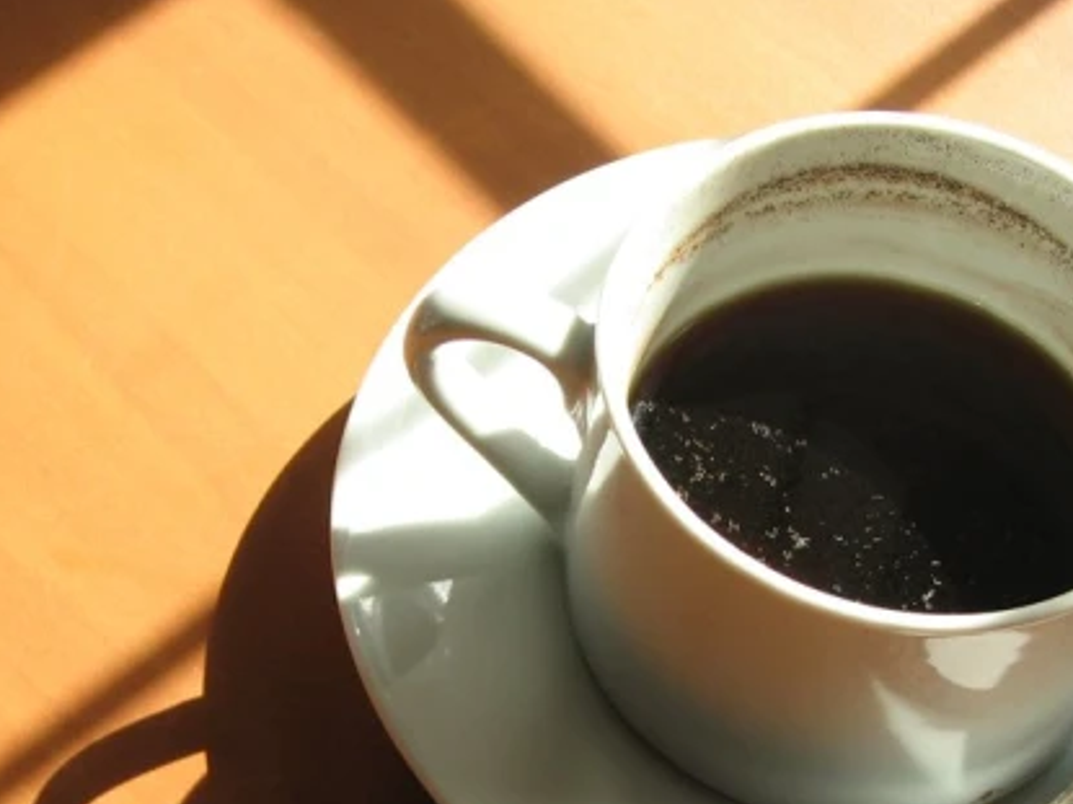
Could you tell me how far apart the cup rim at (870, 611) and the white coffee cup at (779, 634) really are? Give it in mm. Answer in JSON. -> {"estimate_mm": 13}
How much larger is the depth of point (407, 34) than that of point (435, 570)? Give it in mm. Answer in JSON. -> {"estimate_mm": 82}
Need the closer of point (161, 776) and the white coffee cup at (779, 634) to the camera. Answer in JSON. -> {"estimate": "white coffee cup at (779, 634)"}
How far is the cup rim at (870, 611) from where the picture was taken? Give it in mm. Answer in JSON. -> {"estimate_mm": 382}
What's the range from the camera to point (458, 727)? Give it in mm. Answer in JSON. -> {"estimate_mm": 426}
